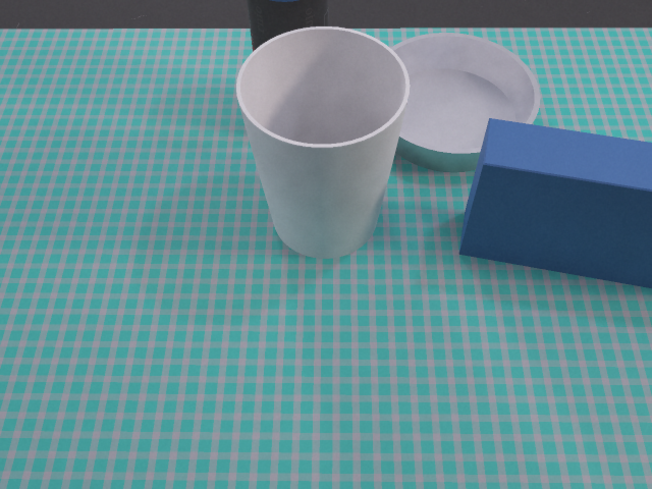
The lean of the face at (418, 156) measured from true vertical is 18°.
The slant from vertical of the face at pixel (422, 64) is 20°.
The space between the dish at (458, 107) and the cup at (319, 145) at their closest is 3 cm.
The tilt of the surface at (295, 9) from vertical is 0°.
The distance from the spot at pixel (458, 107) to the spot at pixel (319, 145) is 21 cm.
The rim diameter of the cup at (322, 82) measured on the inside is 9 cm.
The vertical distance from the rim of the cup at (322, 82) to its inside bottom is 12 cm.
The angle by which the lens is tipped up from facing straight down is 34°.
